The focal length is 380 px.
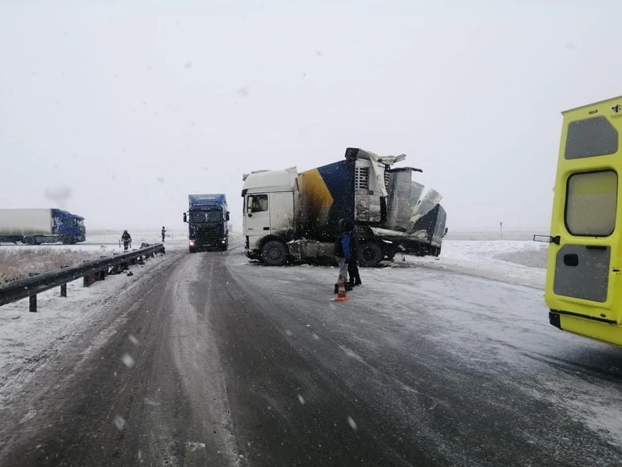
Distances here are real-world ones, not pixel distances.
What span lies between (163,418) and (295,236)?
1242 centimetres

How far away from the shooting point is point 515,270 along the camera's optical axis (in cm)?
1406

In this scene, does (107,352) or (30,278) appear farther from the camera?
(30,278)

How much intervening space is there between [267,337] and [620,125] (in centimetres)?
489

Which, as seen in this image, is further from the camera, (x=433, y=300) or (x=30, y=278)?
(x=433, y=300)

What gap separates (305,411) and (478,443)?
1.38 meters

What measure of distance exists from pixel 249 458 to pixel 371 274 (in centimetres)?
1062

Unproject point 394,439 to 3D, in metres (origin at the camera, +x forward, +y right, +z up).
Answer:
(2.89, 0.63, -1.55)

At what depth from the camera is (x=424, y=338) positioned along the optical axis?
5.57 meters

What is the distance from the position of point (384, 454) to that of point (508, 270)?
1312 cm

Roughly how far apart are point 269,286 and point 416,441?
775 cm

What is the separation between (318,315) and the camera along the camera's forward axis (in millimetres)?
7019

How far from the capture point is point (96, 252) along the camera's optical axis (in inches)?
964

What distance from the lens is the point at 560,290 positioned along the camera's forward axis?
4452mm

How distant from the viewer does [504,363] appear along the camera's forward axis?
455 centimetres

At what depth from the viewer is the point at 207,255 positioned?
72.1 feet

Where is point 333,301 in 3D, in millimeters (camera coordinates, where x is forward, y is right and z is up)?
(8333, 485, -1477)

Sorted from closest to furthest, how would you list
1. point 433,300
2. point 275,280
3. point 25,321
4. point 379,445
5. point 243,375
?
point 379,445 → point 243,375 → point 25,321 → point 433,300 → point 275,280

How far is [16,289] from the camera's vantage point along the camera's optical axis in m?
6.10

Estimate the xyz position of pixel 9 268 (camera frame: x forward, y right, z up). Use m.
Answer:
(16.58, -13.01, -1.50)

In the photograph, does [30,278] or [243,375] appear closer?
[243,375]

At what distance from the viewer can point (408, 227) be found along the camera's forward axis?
49.5ft

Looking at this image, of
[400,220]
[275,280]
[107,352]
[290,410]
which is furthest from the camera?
[400,220]
